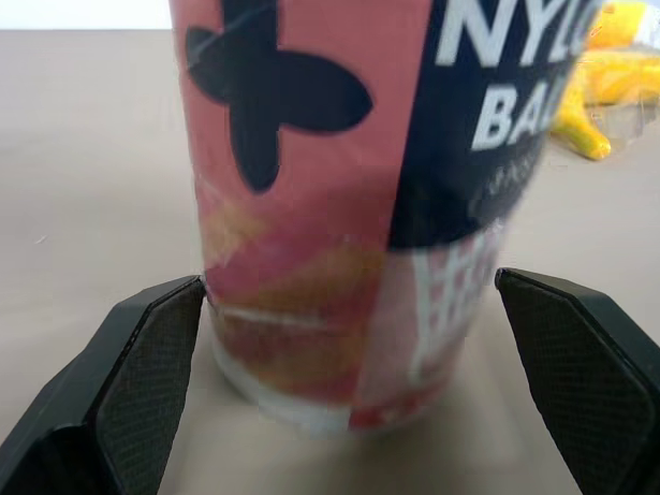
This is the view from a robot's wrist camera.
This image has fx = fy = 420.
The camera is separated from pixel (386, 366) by 0.08 metres.
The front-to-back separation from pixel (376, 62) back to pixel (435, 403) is 0.05 metres.
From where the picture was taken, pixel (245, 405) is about 0.10 metres away.
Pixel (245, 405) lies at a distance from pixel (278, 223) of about 0.05 metres.
